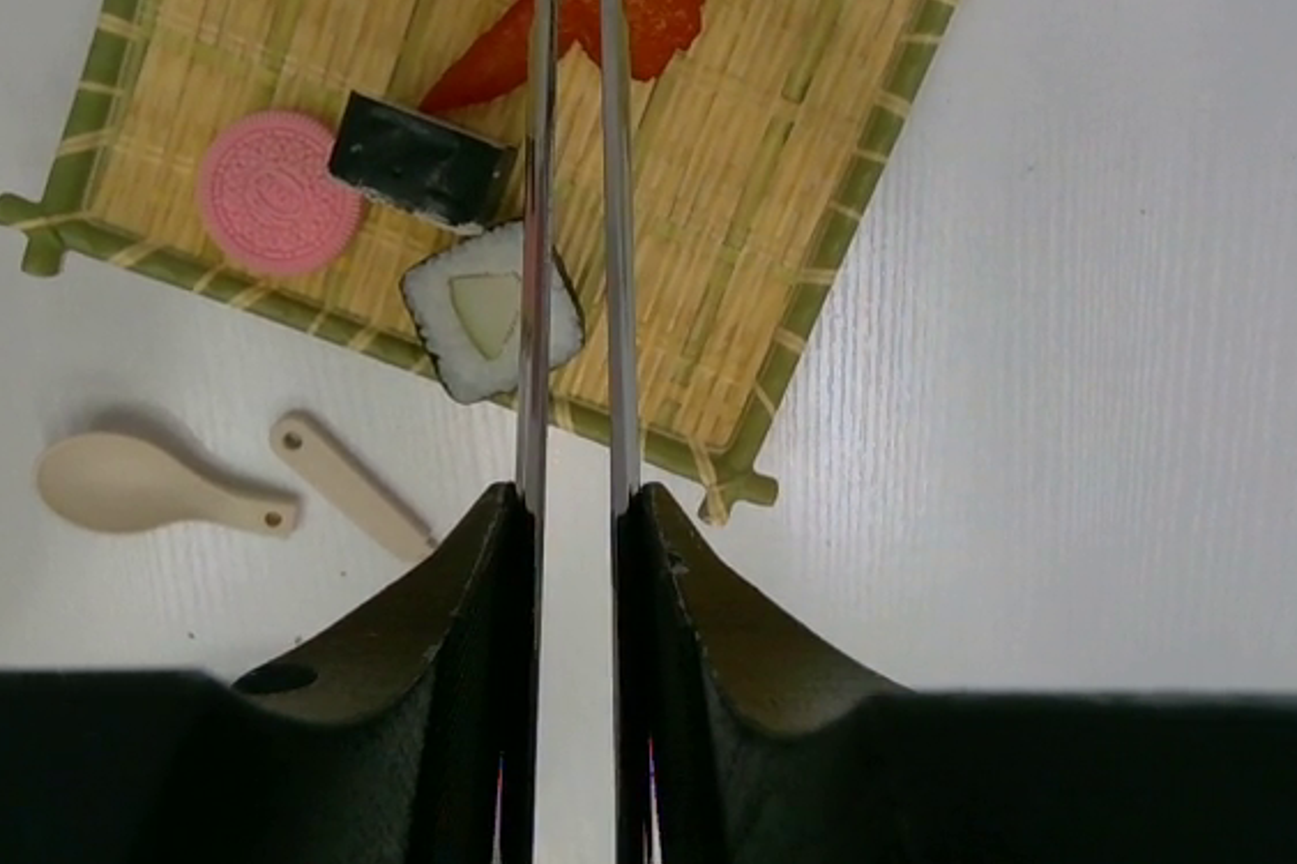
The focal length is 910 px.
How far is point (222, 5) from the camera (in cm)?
24.2
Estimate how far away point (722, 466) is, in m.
0.252
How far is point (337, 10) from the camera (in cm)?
24.4
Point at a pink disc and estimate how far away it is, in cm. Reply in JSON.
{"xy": [279, 215], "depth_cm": 24.7}
